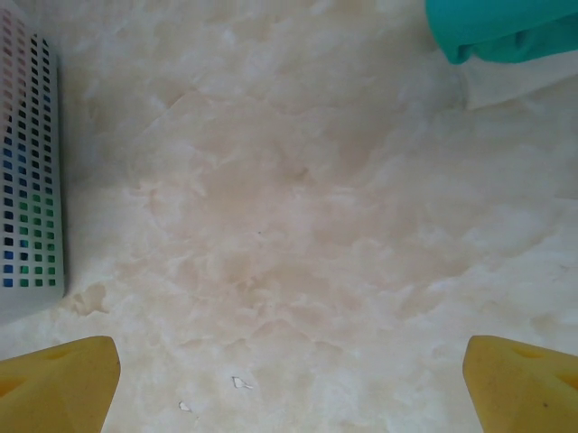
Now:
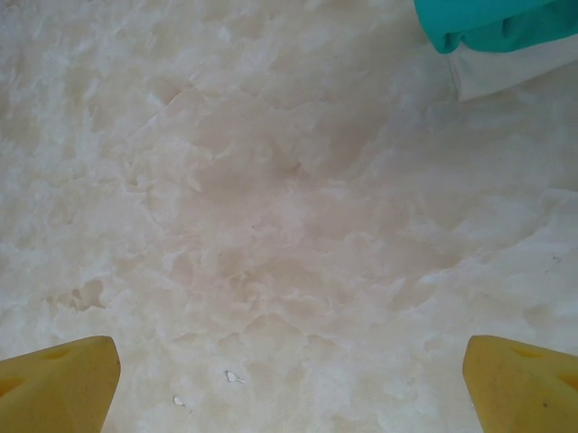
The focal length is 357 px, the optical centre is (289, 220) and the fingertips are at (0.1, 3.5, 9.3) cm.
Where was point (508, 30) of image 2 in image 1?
[521, 42]
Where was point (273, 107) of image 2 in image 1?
[279, 112]
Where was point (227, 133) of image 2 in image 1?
[232, 138]
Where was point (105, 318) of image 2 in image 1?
[108, 323]
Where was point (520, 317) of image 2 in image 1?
[528, 324]
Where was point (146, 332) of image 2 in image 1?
[151, 338]
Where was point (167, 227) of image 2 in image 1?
[171, 232]
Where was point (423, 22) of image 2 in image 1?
[435, 32]
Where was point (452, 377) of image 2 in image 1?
[459, 384]
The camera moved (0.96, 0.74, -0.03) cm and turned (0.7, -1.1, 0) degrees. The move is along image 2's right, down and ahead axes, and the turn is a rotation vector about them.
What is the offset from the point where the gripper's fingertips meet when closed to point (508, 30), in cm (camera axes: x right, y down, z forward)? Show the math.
In image 1: (521, 42)
Lens distortion: small
Corrected for the turn = (521, 42) rotated by (-0.7, 1.1, 0) degrees = (529, 45)
Disparity in x = 529 - 508 = 21 px
Pixels from centre = 529 - 289 = 240 px
Depth = (focal length × move right - pixels from centre × move ahead) / disparity = (357 × 0.96 - 240 × (-0.03)) / 21 = (342.72 - (-7.2)) / 21 = 349.92 / 21 = 16.7 cm
Right of the camera ≈ 10.4 cm
Down from the camera ≈ -9.1 cm
From the fingertips = (right, down, depth) - fingertips = (10.4, -9.1, 16.7) - (0.1, 3.5, 9.3) = (10.3, -12.6, 7.4) cm
Between the fingers? no
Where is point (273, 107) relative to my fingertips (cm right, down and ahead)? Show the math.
In image 1: (279, 112)
Lens distortion: small
Corrected for the turn = (279, 112) rotated by (-0.7, 1.1, 0) degrees = (286, 117)
Disparity in x = 286 - 273 = 13 px
Pixels from centre = 286 - 289 = -3 px
Depth = (focal length × move right - pixels from centre × move ahead) / disparity = (357 × 0.96 - (-3) × (-0.03)) / 13 = (342.72 - 0.09) / 13 = 342.63 / 13 = 26.4 cm
Right of the camera = (x - centre x) × depth / focal length = (273 - 289) × 26.4 / 357 = -1.2 cm
Down from the camera = (y - centre y) × depth / focal length = (107 - 220) × 26.4 / 357 = -8.4 cm
From the fingertips = (right, down, depth) - fingertips = (-1.2, -8.4, 26.4) - (0.1, 3.5, 9.3) = (-1.3, -11.9, 17.1) cm
Between the fingers? no
